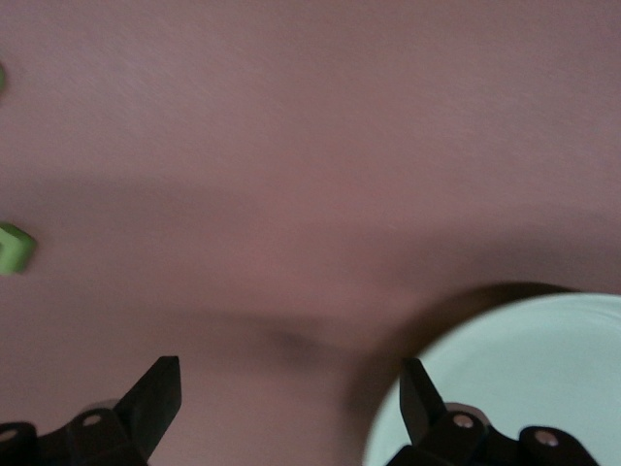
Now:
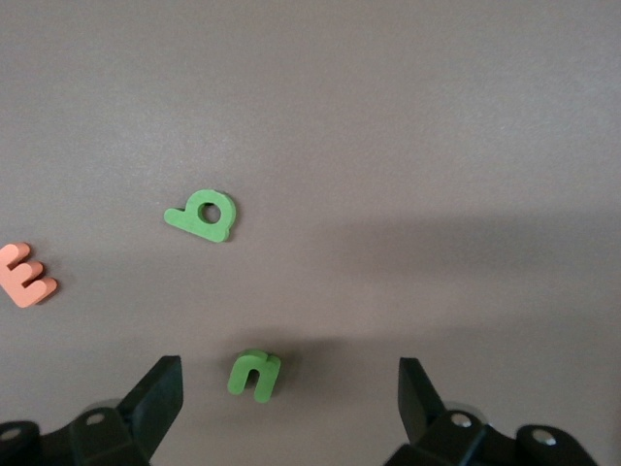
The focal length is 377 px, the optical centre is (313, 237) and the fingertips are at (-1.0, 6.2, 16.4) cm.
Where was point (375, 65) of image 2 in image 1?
out of view
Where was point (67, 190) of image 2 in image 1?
out of view
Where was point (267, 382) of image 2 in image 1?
[10, 256]
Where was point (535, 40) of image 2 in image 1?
out of view
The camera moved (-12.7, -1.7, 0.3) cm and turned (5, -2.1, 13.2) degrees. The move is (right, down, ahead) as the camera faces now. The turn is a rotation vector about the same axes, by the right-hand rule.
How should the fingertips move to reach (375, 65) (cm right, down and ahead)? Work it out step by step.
Same point in image 1: out of view, so can't triangulate
Depth ≈ 18.3 cm
Right of the camera = (x - centre x) * depth / focal length = (375 - 313) * 18.3 / 377 = 3.0 cm
Down from the camera = (y - centre y) * depth / focal length = (65 - 237) * 18.3 / 377 = -8.3 cm
From the fingertips = (right, down, depth) - fingertips = (3.0, -8.3, 18.3) - (-1.0, 6.2, 16.4) = (4.0, -14.5, 1.9) cm
Between the fingers? no
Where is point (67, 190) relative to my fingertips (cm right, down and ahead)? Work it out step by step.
Same point in image 1: out of view, so can't triangulate
Depth ≈ 19.5 cm
Right of the camera ≈ -12.9 cm
Down from the camera ≈ -2.4 cm
From the fingertips = (right, down, depth) - fingertips = (-12.9, -2.4, 19.5) - (-1.0, 6.2, 16.4) = (-11.9, -8.6, 3.1) cm
Between the fingers? no
